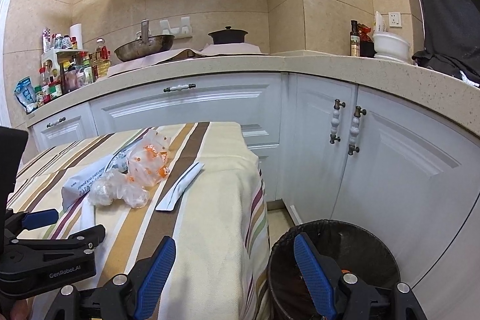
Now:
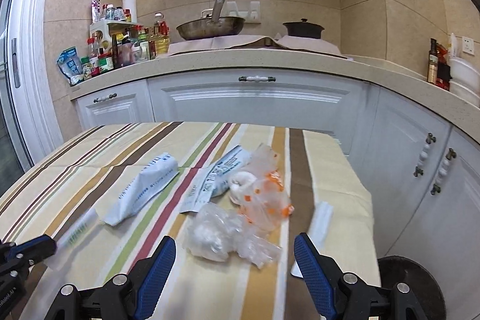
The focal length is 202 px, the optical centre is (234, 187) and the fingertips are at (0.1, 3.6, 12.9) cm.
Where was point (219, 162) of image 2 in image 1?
[123, 149]
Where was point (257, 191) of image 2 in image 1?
[138, 159]
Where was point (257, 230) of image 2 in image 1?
[137, 184]
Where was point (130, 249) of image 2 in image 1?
[65, 222]
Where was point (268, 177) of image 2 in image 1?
[145, 148]
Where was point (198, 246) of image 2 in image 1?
[94, 196]
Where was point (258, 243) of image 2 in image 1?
[130, 189]
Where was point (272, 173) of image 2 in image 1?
[149, 145]
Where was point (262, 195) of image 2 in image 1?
[143, 162]
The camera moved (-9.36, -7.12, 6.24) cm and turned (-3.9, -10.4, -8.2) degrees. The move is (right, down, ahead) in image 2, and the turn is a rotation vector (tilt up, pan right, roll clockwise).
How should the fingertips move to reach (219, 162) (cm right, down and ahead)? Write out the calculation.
Same point in image 1: (123, 149)
Lens distortion: too large to triangulate
Depth ≈ 24.4 cm
Right of the camera = (x - centre x) * depth / focal length = (219 - 234) * 24.4 / 202 = -1.8 cm
Down from the camera = (y - centre y) * depth / focal length = (162 - 187) * 24.4 / 202 = -3.0 cm
From the fingertips = (right, down, depth) - fingertips = (-1.8, -3.0, 24.4) - (0.1, 3.6, 12.9) = (-1.9, -6.6, 11.5) cm
Between the fingers? no
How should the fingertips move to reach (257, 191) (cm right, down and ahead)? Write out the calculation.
Same point in image 1: (138, 159)
Lens distortion: too large to triangulate
Depth ≈ 19.0 cm
Right of the camera = (x - centre x) * depth / focal length = (257 - 234) * 19.0 / 202 = 2.2 cm
Down from the camera = (y - centre y) * depth / focal length = (191 - 187) * 19.0 / 202 = 0.4 cm
From the fingertips = (right, down, depth) - fingertips = (2.2, 0.4, 19.0) - (0.1, 3.6, 12.9) = (2.1, -3.2, 6.1) cm
Between the fingers? no
